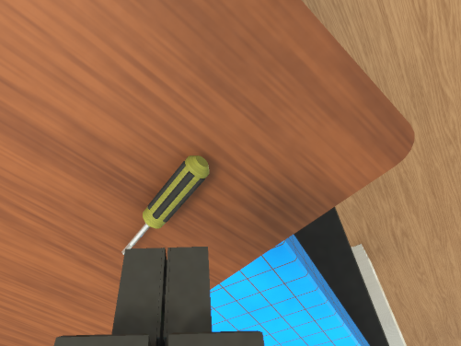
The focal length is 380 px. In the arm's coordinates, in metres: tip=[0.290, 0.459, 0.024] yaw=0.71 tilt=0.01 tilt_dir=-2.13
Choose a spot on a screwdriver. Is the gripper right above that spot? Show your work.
Screwdriver: pixel (173, 194)
Where the gripper would land: (177, 120)
Gap right in the picture ≈ -0.004 m
Gap up in the picture ≈ -0.034 m
Picture right, in the arm's axes = (cos(yaw), sin(yaw)) = (cos(0.71), sin(0.71)) = (0.758, 0.652)
Picture up, in the arm's axes = (-sin(yaw), cos(yaw)) = (-0.652, 0.758)
Move = gap right × picture right + gap up × picture up = -0.004 × (0.758, 0.652) + (-0.034) × (-0.652, 0.758) = (0.019, -0.028) m
New position = tip + move = (0.290, 0.459) + (0.019, -0.028) = (0.309, 0.431) m
Distance to move = √(0.019² + (-0.028)²) = 0.034 m
Lined up (within 0.02 m)? 0.034 ≥ 0.02, so no
